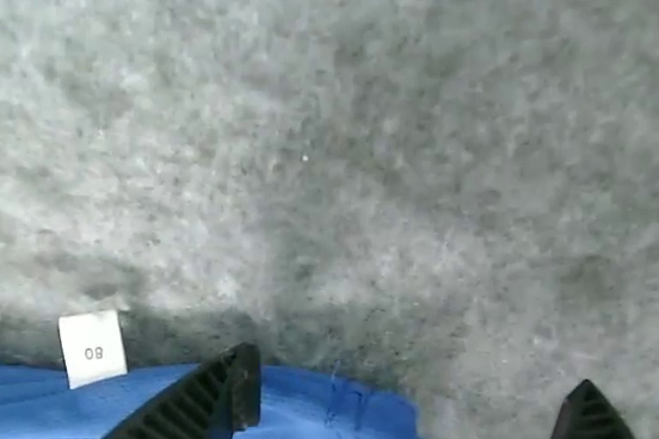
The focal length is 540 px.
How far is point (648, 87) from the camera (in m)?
0.102
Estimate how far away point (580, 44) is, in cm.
9.9
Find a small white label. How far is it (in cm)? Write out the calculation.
Pixel: (93, 350)
Opposite edges: (86, 314), (98, 380)
Size in pixels = √((98 − 86)² + (380 − 314)²) = 67 px
Real size ≈ 1.7 cm
Depth = focal length × real size ÷ size in pixels = 540 × 1.7 ÷ 67 = 13.7 cm
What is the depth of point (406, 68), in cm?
10.2
